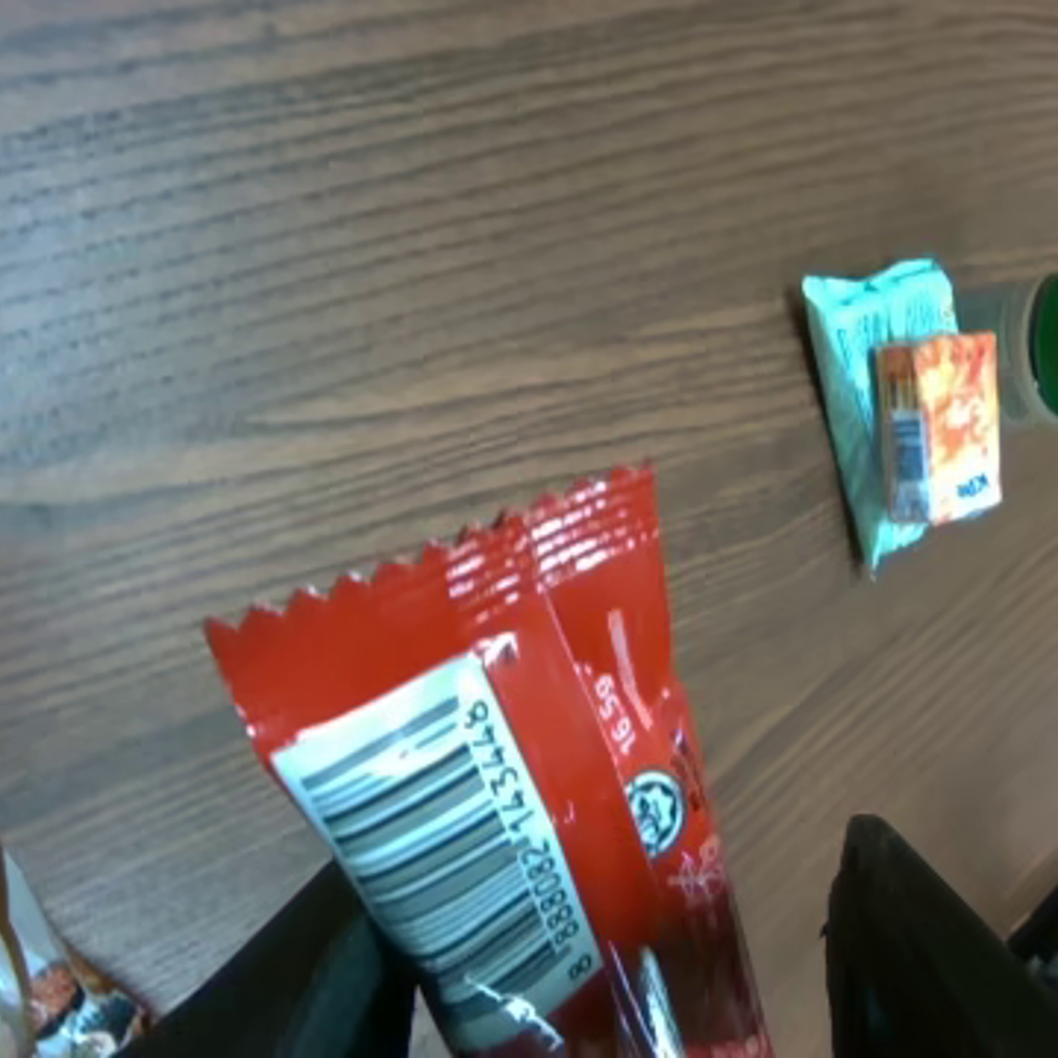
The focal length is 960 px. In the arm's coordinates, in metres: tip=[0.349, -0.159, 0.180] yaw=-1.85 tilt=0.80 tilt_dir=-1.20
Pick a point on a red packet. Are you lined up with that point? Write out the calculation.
Red packet: at (524, 780)
Going straight down, the gripper lands at: (604, 868)
Error right in the image ≈ -0.016 m
Error up in the image ≈ 0.014 m
Image right, in the arm's axes = (cos(yaw), sin(yaw)) = (cos(-1.85), sin(-1.85)) = (-0.276, -0.961)
Image up, in the arm's axes = (-sin(yaw), cos(yaw)) = (0.961, -0.276)
Move = error right × image right + error up × image up = -0.016 × (-0.276, -0.961) + 0.014 × (0.961, -0.276) = (0.018, 0.012) m
Target = tip + move = (0.349, -0.159) + (0.018, 0.012) = (0.367, -0.147) m
Distance to move = √(0.018² + 0.012²) = 0.022 m
Lined up (within 0.02 m)? 0.022 ≥ 0.02, so no
